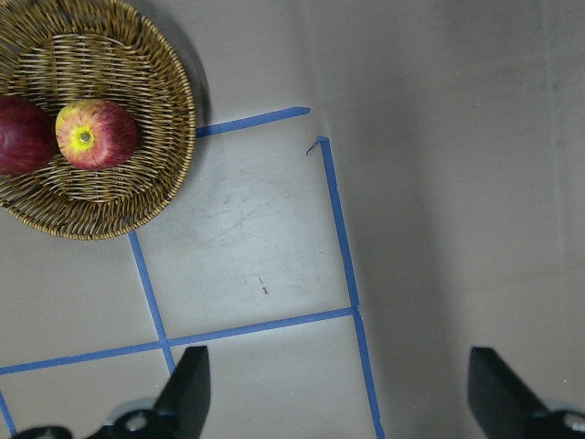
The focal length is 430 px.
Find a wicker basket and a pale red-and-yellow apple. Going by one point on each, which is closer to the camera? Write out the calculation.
Wicker basket: at (146, 63), depth ~ 43.7 cm
Pale red-and-yellow apple: at (95, 133), depth ~ 39.3 cm
Compare the depths: 39.3 < 43.7
Closer to the camera: pale red-and-yellow apple
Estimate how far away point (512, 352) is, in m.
0.506
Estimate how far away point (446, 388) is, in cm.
51.8
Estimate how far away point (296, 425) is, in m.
0.539
